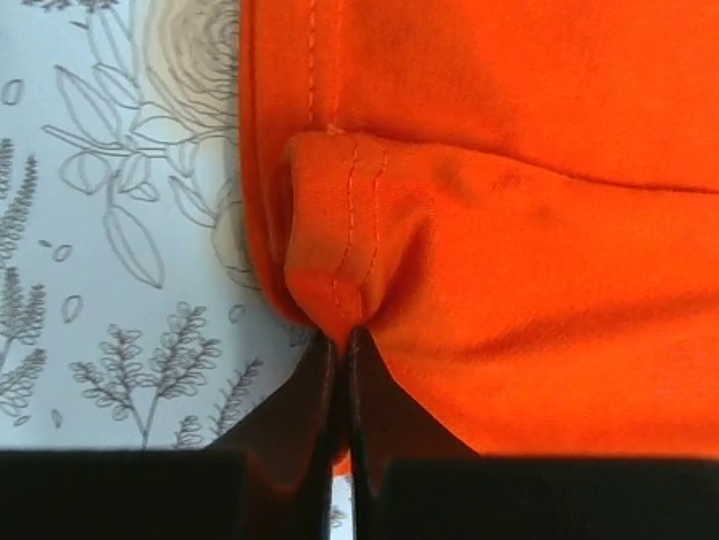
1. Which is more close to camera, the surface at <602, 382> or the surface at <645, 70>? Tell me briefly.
The surface at <645, 70> is the nearer one.
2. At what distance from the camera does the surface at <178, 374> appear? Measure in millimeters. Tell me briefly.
Its depth is about 151 mm.
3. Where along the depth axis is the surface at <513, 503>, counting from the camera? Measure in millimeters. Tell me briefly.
I'd say 32 mm.
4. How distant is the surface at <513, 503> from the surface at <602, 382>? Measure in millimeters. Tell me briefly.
About 143 mm.
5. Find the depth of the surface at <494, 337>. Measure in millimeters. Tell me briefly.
Its depth is about 153 mm.
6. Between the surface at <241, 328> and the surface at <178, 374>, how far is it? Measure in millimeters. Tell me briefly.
Around 19 mm.
